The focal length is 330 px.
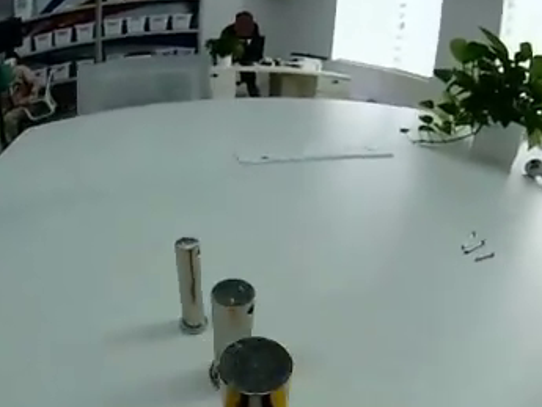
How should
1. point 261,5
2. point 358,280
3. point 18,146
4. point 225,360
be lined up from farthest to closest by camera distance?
point 261,5 → point 18,146 → point 358,280 → point 225,360

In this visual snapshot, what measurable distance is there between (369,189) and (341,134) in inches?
11.24

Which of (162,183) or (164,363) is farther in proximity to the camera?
(162,183)

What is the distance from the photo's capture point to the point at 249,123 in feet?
2.332

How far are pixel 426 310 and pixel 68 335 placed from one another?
0.261 meters

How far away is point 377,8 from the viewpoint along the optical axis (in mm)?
3107

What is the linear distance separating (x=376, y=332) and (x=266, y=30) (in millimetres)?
5401

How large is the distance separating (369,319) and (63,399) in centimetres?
20.6

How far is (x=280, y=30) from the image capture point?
478.1 centimetres

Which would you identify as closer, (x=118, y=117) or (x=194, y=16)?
(x=118, y=117)

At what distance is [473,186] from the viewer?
0.524 metres

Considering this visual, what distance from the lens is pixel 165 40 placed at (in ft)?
13.945

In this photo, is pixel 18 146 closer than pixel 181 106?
Yes

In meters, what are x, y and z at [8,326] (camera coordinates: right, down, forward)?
(-0.190, 0.078, 0.173)

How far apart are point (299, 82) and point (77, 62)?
309.3cm

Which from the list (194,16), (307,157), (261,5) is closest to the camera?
(307,157)

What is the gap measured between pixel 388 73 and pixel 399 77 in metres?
0.155

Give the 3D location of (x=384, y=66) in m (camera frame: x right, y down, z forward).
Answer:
(1.196, -1.502, 3.220)

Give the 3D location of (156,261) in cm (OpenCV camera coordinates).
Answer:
(-9.3, 4.5, 25.7)

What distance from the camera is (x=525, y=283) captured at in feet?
0.896

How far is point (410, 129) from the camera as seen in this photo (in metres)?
0.866

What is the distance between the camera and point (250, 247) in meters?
0.284

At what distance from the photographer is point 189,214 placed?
1.078 feet
